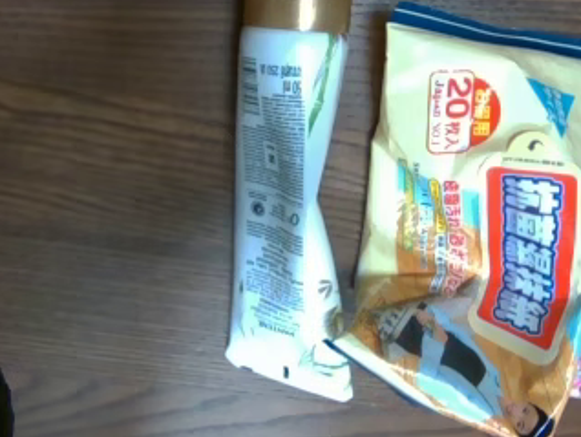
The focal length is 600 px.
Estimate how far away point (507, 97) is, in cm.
27.3
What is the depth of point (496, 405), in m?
0.273
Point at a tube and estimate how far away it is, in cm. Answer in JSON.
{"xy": [287, 309], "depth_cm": 28.9}
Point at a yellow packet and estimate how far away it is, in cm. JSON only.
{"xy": [490, 145], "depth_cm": 27.7}
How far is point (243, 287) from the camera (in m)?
0.302
